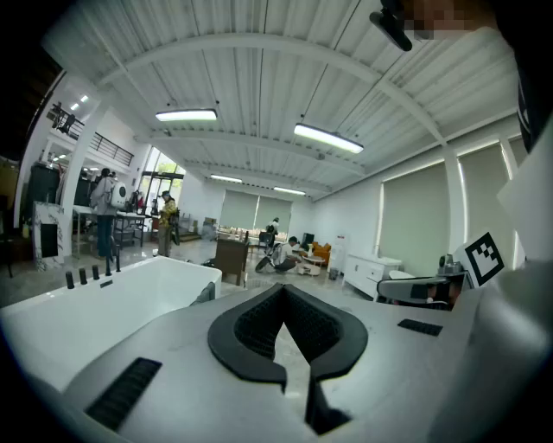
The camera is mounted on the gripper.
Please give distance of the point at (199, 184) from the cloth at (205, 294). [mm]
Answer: 5589mm or so.
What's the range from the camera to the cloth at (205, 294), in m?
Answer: The camera is 0.727m from the cloth at (205, 294).
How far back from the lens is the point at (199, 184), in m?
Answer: 4.958m or so.
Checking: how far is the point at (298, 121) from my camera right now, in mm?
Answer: About 1902mm from the camera.
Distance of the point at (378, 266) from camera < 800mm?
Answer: No.
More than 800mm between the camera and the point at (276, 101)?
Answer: Yes.
